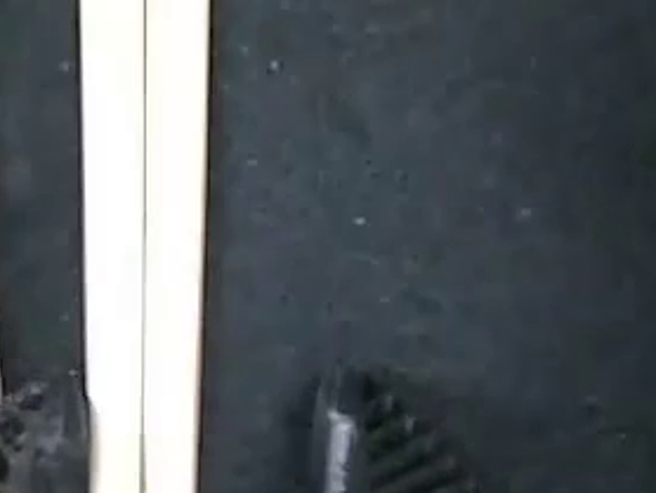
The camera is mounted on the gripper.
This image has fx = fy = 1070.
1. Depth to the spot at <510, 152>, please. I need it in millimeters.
The spot at <510, 152> sits about 113 millimeters away.
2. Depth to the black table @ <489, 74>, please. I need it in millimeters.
The black table @ <489, 74> sits about 109 millimeters away.
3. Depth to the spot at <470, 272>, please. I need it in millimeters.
The spot at <470, 272> sits about 117 millimeters away.
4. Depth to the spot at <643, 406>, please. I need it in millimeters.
The spot at <643, 406> sits about 127 millimeters away.
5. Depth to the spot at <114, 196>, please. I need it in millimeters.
The spot at <114, 196> sits about 108 millimeters away.
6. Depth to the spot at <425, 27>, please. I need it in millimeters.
The spot at <425, 27> sits about 107 millimeters away.
